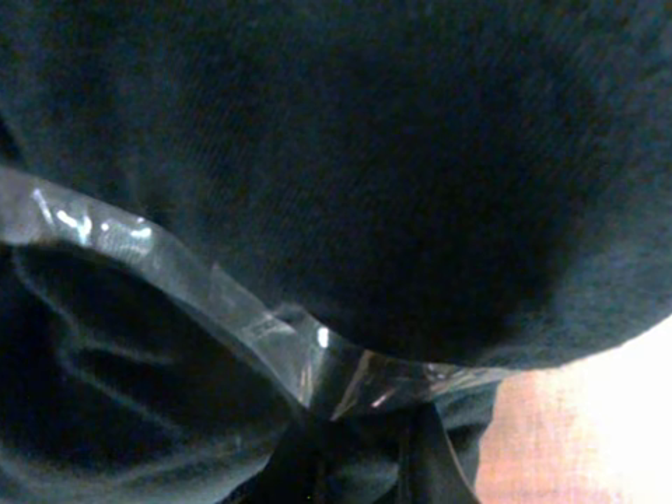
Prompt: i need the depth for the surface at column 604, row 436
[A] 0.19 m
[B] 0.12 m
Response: B

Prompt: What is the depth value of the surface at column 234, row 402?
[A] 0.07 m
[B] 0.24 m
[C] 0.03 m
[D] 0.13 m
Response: D

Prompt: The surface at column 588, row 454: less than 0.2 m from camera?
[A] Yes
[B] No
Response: A

